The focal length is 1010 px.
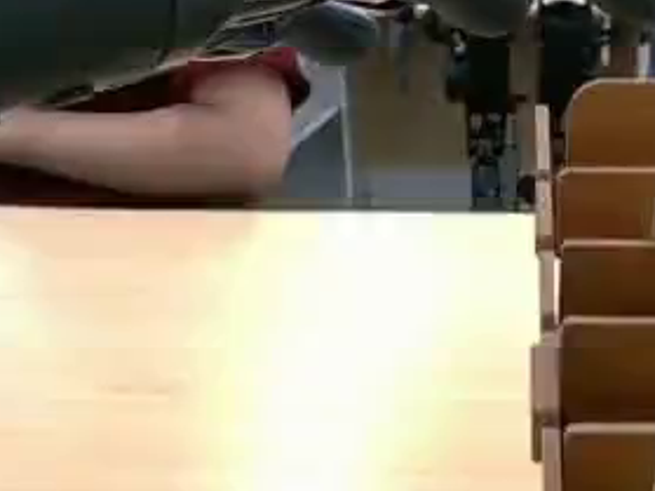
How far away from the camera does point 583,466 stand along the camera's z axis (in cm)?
17.2

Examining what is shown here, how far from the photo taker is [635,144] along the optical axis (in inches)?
9.85

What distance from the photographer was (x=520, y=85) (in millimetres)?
2310

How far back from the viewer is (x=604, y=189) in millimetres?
229

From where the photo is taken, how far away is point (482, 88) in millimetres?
2292

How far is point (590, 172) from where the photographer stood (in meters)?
0.230

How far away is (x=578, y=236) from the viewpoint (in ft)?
0.764

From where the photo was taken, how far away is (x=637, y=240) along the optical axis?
23.0 centimetres
